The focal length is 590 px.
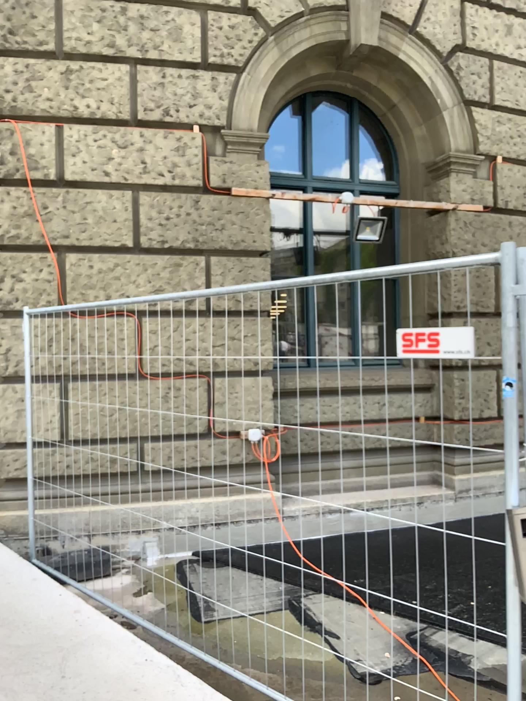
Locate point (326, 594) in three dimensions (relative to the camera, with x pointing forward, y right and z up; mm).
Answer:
(3875, 408, -1621)

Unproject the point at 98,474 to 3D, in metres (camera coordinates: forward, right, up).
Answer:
(4.69, -1.32, -1.00)

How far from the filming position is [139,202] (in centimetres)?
475

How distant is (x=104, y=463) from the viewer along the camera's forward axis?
4.71 metres

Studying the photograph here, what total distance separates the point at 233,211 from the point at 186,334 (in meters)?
1.10

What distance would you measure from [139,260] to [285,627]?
2902 millimetres

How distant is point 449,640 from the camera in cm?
307

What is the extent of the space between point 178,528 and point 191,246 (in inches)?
90.5

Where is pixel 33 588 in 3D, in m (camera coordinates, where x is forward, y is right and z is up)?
(3.51, -1.38, -1.43)

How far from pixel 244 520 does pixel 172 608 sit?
115cm

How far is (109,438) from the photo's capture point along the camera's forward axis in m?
4.72

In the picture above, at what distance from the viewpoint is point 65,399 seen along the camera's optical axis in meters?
4.63

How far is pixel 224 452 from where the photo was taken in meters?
4.88

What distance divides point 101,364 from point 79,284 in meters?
0.65

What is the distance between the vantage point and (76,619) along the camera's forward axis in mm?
3174

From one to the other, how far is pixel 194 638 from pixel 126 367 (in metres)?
2.11

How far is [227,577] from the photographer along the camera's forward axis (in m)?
4.13

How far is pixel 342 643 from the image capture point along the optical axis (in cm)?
326
